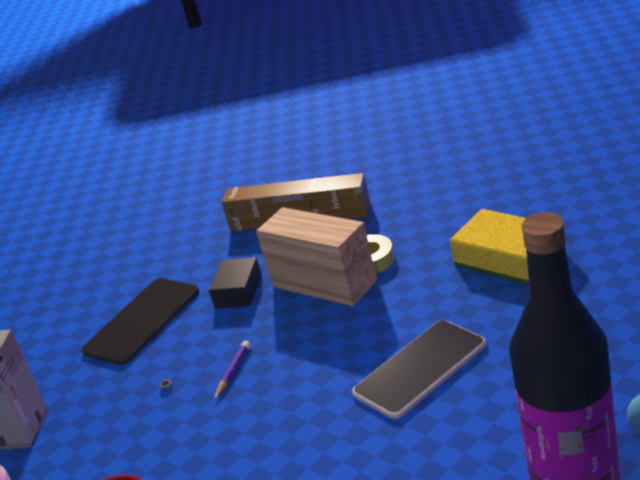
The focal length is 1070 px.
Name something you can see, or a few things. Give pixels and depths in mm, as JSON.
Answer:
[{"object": "block", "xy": [317, 255], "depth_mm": 1248}]

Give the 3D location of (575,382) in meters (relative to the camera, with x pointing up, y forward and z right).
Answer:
(-0.108, 0.813, 0.194)

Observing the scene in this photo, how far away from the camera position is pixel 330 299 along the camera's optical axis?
1280mm

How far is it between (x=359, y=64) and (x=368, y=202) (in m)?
0.483

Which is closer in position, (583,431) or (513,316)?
(583,431)

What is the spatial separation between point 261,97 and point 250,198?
16.93 inches

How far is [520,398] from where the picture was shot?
854mm

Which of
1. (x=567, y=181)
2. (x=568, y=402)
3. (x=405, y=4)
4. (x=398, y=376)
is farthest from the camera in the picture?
(x=405, y=4)

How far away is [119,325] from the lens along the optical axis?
132.2 centimetres

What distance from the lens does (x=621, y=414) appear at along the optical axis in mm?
1023

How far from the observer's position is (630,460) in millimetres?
973

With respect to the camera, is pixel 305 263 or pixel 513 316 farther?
pixel 305 263

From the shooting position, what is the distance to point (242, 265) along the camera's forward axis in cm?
133.6

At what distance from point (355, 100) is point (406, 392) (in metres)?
0.736

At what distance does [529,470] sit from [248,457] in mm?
310

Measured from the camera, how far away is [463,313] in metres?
1.206

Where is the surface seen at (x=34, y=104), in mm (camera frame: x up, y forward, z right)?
(256, 2023, -539)

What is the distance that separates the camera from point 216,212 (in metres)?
1.523
